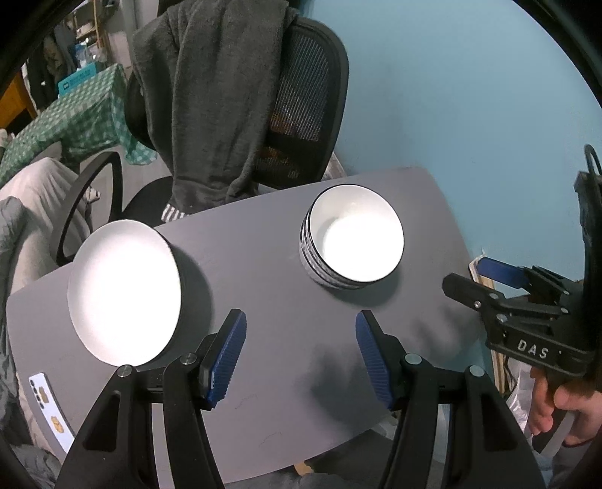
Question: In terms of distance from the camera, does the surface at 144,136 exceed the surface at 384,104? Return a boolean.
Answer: False

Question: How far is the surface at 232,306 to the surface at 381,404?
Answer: Approximately 25.0cm.

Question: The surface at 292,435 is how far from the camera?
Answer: Approximately 23.0cm.

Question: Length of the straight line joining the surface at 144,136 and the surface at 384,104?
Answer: Approximately 54.0cm.

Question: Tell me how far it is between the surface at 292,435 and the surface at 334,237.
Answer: Approximately 26.9cm.

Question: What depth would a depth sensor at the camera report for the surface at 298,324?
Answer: Approximately 27.4cm.

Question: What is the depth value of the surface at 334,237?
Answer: Approximately 29.6cm.

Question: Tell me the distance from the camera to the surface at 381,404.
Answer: Approximately 26.5cm.

